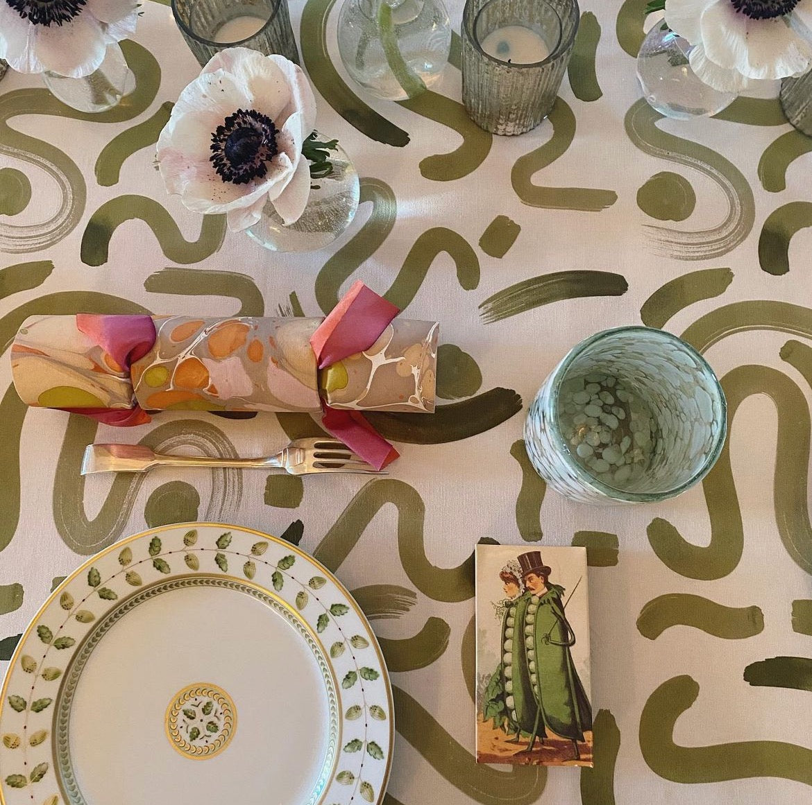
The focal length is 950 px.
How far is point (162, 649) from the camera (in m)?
0.52
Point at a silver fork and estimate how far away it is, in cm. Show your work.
Location: (283, 461)
Endpoints: (84, 458), (386, 473)
Apparent size = √((386 - 84)² + (473 - 458)²) = 302 px
Physical size ≈ 17.2 cm
Distance from the camera = focal length · physical size / apparent size = 950 · 17.2 / 302 = 54.1 cm
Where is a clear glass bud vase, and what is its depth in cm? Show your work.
Location: (95, 84)
Endpoints: (54, 95), (132, 74)
Apparent size = √((132 - 54)² + (95 - 74)²) = 81 px
Physical size ≈ 5.0 cm
Distance from the camera = focal length · physical size / apparent size = 950 · 5.0 / 81 = 58.6 cm
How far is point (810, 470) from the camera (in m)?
0.55
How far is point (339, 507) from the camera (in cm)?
54.3
